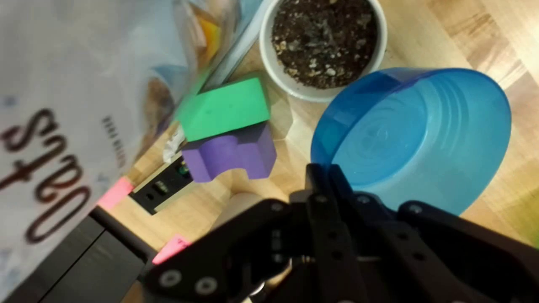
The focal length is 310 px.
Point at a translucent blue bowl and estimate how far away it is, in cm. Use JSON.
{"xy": [391, 134], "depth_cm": 20.4}
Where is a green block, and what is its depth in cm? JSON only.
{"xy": [227, 109], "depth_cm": 25.5}
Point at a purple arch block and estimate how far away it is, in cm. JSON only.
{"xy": [229, 153], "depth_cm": 28.4}
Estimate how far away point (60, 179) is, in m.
0.109
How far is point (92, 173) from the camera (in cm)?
12.2
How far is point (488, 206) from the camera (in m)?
0.293
